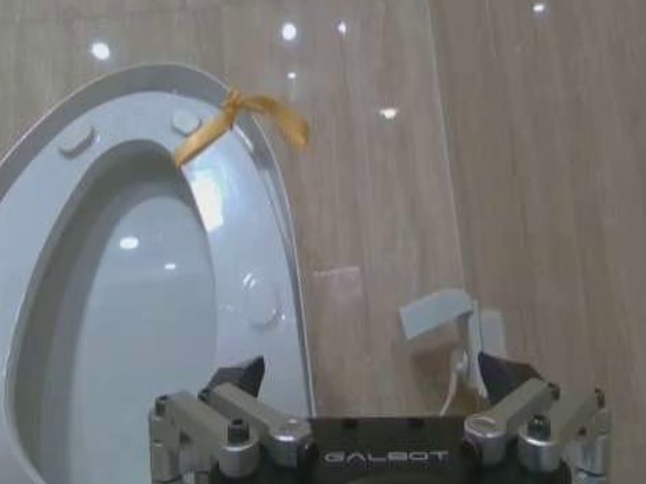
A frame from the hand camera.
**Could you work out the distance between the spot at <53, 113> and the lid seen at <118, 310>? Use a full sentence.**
The spot at <53, 113> and the lid seen at <118, 310> are 221 millimeters apart.

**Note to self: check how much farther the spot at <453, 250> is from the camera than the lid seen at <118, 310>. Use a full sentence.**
How much farther the spot at <453, 250> is than the lid seen at <118, 310> from the camera: 231 millimeters.

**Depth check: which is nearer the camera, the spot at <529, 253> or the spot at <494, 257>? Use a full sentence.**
Between the spot at <529, 253> and the spot at <494, 257>, the lens is nearest to the spot at <529, 253>.

